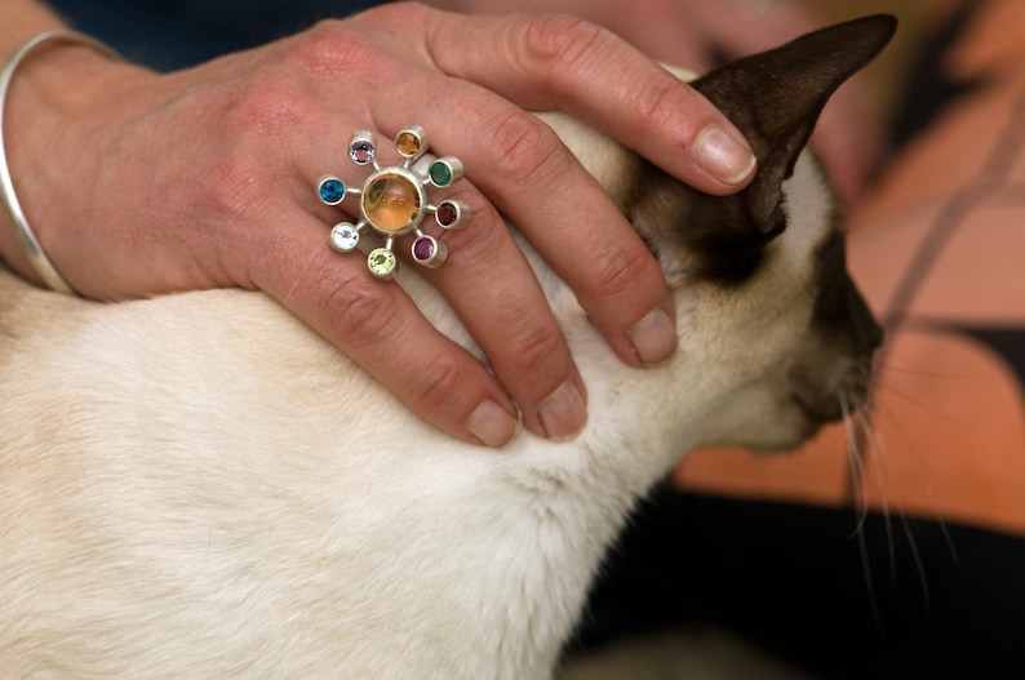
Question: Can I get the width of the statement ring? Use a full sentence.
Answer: A gripper closing on the statement ring needs an opening of about 1.3 inches.

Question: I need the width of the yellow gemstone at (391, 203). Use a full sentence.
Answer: Measured across, the yellow gemstone at (391, 203) comes to 0.5 inches.

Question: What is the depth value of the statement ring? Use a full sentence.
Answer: The z-distance from the camera to the statement ring is 13.5 inches.

